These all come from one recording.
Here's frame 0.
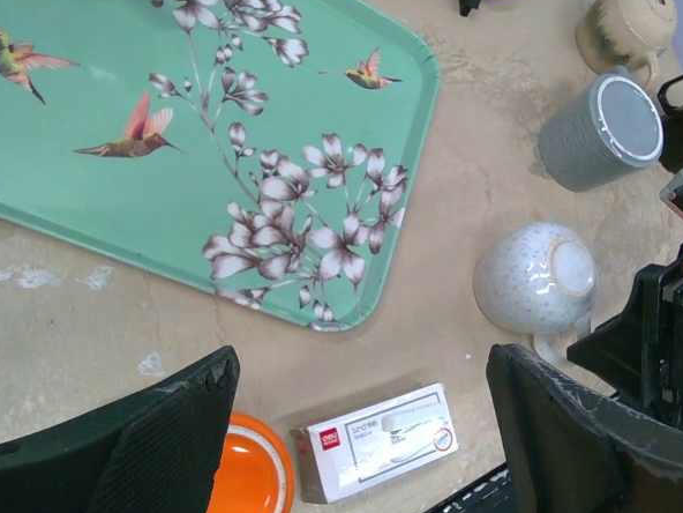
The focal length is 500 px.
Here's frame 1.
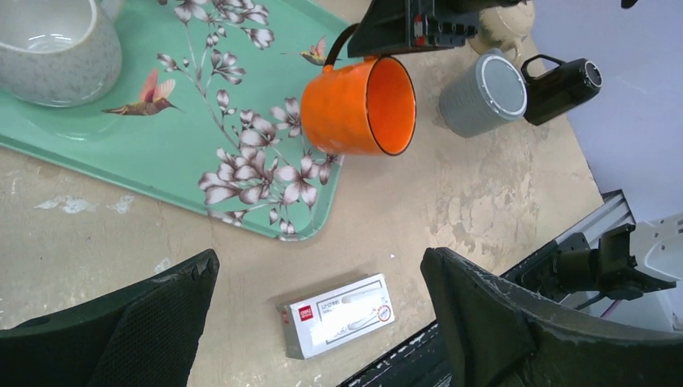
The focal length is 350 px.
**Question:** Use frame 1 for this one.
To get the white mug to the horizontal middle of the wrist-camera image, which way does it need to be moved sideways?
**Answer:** Right.

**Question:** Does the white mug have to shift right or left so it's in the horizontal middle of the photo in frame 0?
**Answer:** Left.

